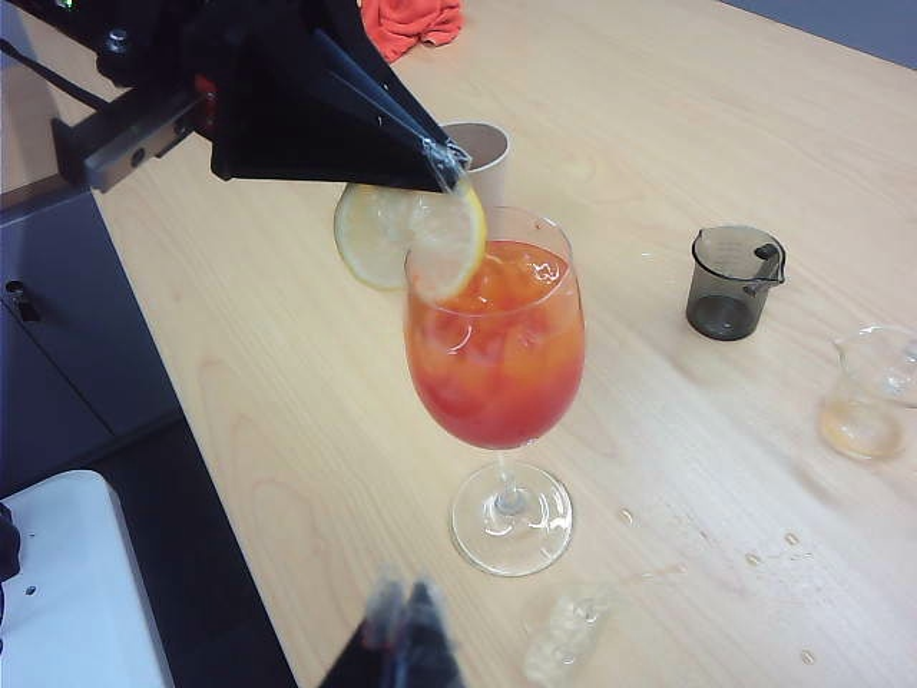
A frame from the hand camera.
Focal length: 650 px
<question>Does the ray from the fingers go within 1 cm of the lemon slice located at [383, 222]? Yes or no?</question>
<answer>No.</answer>
<question>What's the approach distance from the fingertips to the lemon slice located at [383, 222], in cm? No need to be exact. Just the number.</question>
<answer>18</answer>
